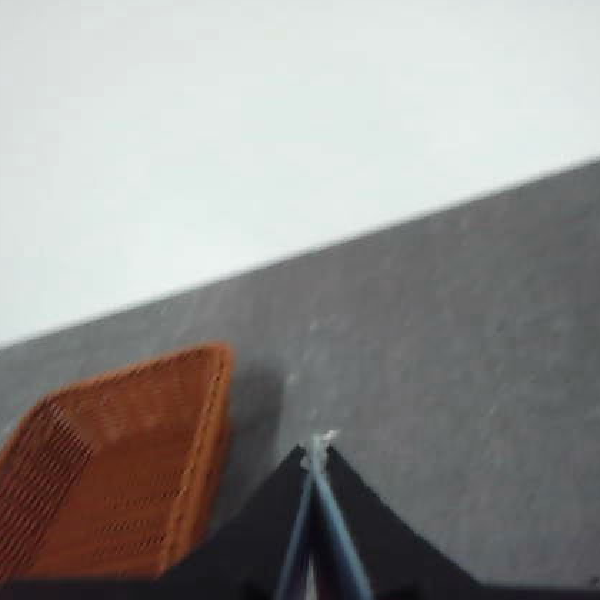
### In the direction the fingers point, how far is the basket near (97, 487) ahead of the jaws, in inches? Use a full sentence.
Ignoring sideways offset, the basket near (97, 487) is ahead of the fingertips along the tool axis by 13.0 in.

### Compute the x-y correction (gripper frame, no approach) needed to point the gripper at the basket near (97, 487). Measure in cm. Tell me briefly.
Shift 18.1 cm left and 23.5 cm down.

